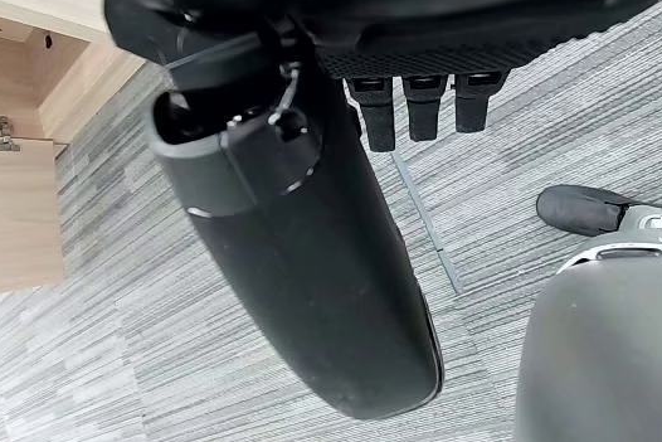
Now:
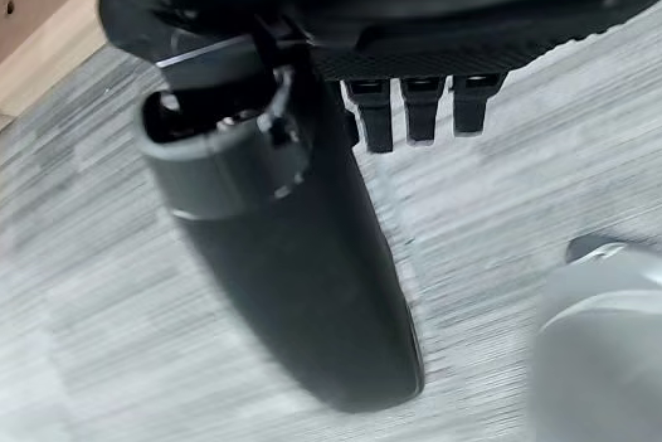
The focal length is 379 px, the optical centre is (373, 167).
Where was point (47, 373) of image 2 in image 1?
[125, 373]
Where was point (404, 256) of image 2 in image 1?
[435, 265]
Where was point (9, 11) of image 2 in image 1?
[48, 46]
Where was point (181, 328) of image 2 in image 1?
[237, 332]
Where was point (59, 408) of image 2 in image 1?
[139, 404]
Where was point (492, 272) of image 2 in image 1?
[525, 277]
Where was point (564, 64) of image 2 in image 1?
[588, 63]
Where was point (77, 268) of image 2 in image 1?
[140, 280]
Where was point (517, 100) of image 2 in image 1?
[542, 101]
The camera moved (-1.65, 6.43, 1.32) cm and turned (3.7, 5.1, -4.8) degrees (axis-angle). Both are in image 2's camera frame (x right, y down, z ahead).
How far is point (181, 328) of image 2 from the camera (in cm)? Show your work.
Match in image 1: (237, 332)
Lens distortion: small
Corrected for the turn = (237, 332) rotated by (-3.7, -5.1, 4.8) degrees = (177, 355)
Disparity in y = 355 - 328 = 27 px
Pixels from centre = 355 - 167 = 188 px
Depth = (focal length * move down - pixels from centre * move ahead) / disparity = (379 * 6.43 - 188 * 1.32) / 27 = (2436.97 - 248.16) / 27 = 2188.81 / 27 = 81.1 cm
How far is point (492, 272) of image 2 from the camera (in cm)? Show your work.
Match in image 1: (525, 277)
Lens distortion: small
Corrected for the turn = (525, 277) rotated by (-3.7, -5.1, 4.8) degrees = (479, 311)
Disparity in y = 311 - 272 = 39 px
Pixels from centre = 311 - 167 = 144 px
Depth = (focal length * move down - pixels from centre * move ahead) / disparity = (379 * 6.43 - 144 * 1.32) / 39 = (2436.97 - 190.08) / 39 = 2246.89 / 39 = 57.6 cm
